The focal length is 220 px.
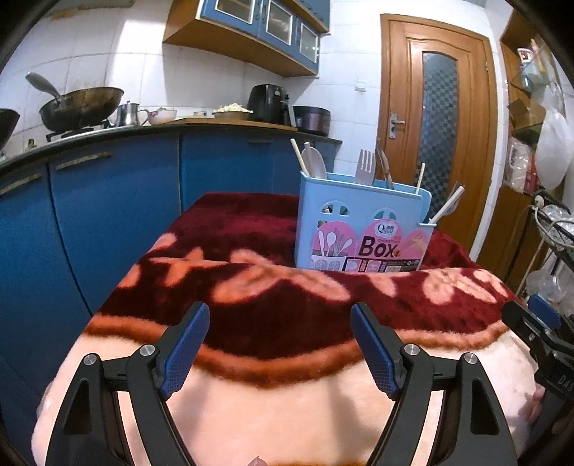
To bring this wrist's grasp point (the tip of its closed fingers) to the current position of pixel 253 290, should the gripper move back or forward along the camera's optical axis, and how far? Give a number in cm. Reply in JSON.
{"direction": "forward", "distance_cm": 8.5}

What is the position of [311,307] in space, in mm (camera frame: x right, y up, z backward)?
(27, -57, -199)

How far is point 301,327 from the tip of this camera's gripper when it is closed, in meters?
0.060

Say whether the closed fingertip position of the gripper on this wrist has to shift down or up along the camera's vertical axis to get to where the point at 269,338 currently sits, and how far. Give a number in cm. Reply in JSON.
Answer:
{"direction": "down", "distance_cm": 3.9}

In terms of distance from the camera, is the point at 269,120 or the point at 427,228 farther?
the point at 269,120

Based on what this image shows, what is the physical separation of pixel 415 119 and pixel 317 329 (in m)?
1.548

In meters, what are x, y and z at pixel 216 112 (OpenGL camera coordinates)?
(-0.312, 0.634, -0.885)

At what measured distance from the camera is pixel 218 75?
0.987 metres

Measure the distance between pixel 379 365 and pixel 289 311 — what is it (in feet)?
0.414

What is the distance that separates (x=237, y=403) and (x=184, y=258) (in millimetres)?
211

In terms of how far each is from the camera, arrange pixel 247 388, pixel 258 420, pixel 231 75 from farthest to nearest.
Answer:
pixel 231 75
pixel 247 388
pixel 258 420

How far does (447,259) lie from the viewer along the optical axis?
0.330 metres

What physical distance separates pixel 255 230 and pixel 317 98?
154.2cm

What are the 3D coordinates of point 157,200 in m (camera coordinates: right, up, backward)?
(-0.348, 0.127, -0.542)

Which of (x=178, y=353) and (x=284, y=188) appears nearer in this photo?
(x=178, y=353)

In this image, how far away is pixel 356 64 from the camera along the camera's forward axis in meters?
1.127

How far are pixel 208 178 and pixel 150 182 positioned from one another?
0.210 metres

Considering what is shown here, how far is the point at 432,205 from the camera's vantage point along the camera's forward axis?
4.110 ft

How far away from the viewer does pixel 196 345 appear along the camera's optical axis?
9.1 cm

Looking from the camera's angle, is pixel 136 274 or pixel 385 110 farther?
pixel 385 110

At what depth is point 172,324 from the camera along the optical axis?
0.537 ft

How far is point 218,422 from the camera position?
9.8 centimetres

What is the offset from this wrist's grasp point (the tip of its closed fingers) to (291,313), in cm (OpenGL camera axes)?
(0.8, -2.6, -6.0)

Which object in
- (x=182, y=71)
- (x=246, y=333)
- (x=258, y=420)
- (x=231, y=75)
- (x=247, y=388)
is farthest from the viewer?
(x=231, y=75)

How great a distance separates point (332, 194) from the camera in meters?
0.226

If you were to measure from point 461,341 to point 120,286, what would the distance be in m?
0.361

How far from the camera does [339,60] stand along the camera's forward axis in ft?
3.845
